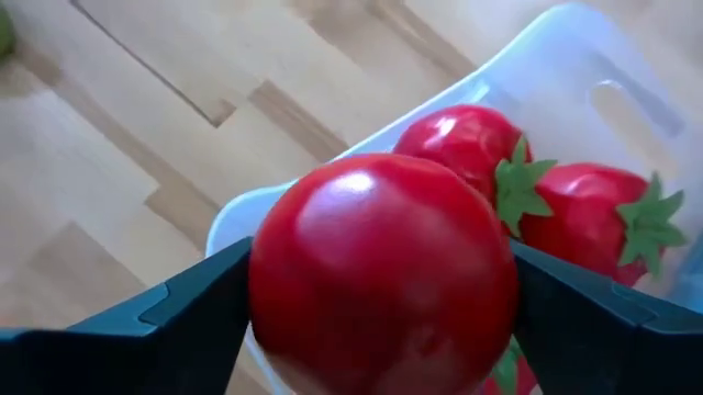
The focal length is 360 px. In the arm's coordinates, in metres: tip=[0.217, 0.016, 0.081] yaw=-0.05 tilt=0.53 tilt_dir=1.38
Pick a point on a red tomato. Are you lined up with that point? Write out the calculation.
Red tomato: pixel (382, 273)
Where the gripper would land: (383, 258)
Offset right in the image ≈ -0.007 m
Offset up in the image ≈ -0.003 m
Image right, in the arm's axes = (cos(yaw), sin(yaw)) = (cos(-0.05), sin(-0.05)) = (0.999, -0.050)
Image up, in the arm's axes = (-sin(yaw), cos(yaw)) = (0.050, 0.999)
Move = offset right × image right + offset up × image up = -0.007 × (0.999, -0.050) + (-0.003) × (0.050, 0.999) = (-0.007, -0.003) m
New position = tip + move = (0.217, 0.016) + (-0.007, -0.003) = (0.210, 0.013) m
Distance to move = √((-0.007)² + (-0.003)²) = 0.008 m
Lined up (within 0.02 m)? 0.008 < 0.02, so yes
